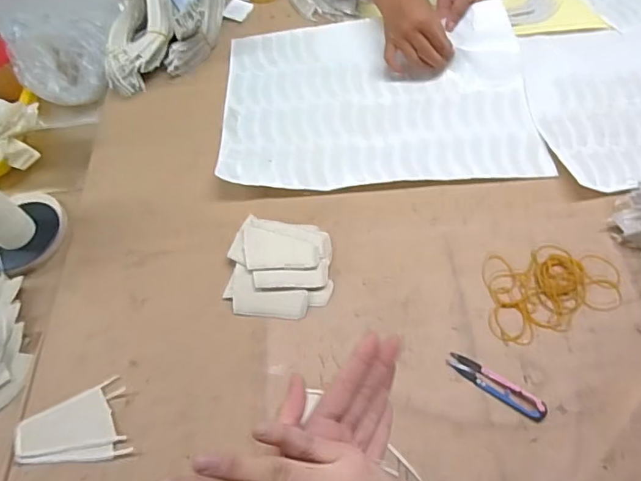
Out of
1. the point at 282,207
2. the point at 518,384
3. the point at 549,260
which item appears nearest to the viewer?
the point at 518,384

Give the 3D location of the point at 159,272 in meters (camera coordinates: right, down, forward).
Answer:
(-0.184, 0.033, 0.583)

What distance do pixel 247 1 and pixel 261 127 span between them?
299mm

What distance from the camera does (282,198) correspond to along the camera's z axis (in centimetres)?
62.1

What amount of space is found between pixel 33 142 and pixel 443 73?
606mm

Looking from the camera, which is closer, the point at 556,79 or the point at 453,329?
the point at 453,329

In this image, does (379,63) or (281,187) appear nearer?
(281,187)

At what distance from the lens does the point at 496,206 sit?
598 millimetres

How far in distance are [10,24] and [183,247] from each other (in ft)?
1.584

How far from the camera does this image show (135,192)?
636mm

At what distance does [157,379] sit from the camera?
53.2cm

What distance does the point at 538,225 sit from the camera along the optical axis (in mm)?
581

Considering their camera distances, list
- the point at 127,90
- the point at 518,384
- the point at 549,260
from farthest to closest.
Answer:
the point at 127,90
the point at 549,260
the point at 518,384

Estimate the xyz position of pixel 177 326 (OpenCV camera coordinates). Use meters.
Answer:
(-0.153, 0.090, 0.553)

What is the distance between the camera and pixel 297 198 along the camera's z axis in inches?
24.33

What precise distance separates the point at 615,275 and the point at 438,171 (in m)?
0.233

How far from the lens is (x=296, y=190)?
0.620 meters

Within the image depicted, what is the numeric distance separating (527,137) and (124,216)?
0.530 meters

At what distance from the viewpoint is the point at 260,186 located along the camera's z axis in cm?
60.8

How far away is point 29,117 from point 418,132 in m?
0.504

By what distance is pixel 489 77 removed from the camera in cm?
67.4

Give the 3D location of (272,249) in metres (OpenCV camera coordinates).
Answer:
(-0.053, 0.008, 0.566)
